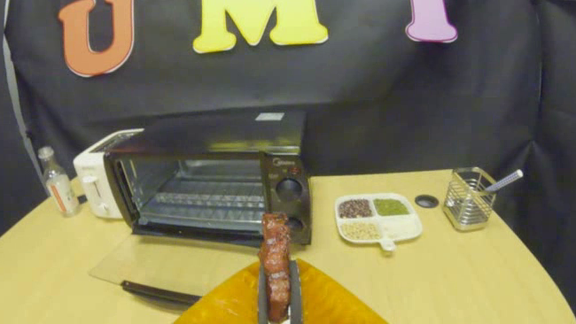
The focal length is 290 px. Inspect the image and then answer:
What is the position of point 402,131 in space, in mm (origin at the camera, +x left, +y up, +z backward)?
(-313, 95, -745)

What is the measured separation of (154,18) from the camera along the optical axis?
62.0 cm

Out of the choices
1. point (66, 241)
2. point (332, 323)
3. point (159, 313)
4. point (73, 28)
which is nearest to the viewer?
point (332, 323)

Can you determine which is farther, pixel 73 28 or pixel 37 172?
pixel 37 172

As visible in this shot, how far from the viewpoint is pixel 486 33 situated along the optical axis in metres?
0.622

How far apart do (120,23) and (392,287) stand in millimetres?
926

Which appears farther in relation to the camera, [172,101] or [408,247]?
[172,101]

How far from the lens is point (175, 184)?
1.890 feet

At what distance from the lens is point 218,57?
2.192ft

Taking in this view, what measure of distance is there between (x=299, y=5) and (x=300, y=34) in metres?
0.091

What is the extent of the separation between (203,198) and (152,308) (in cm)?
26.2

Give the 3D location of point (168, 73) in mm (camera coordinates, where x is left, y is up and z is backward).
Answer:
(310, 266, -679)

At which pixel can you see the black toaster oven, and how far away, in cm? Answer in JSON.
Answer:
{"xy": [210, 187], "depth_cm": 58.3}

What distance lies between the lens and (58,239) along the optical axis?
0.450 metres

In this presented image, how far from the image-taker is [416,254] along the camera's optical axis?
1.403 feet

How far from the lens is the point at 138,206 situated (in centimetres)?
46.9

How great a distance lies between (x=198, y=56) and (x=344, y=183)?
1.673ft

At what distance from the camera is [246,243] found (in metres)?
0.449
